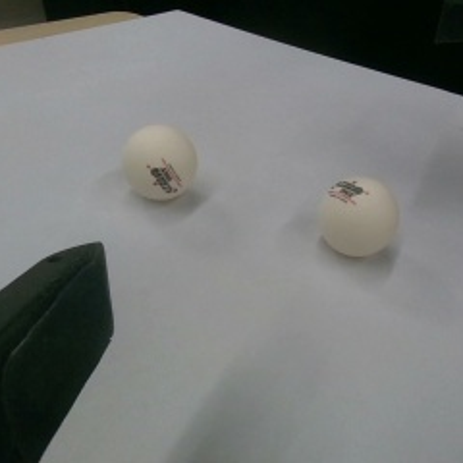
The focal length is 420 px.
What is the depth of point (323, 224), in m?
0.206
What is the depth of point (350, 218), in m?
0.194
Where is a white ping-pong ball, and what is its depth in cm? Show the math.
Pixel: (159, 149)
Edge pixels: (160, 126), (160, 199)
Apparent size = 199 - 126 = 73 px
Real size ≈ 3.8 cm
Distance = focal length × real size / apparent size = 420 × 3.8 / 73 = 21.9 cm
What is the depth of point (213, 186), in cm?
25.2
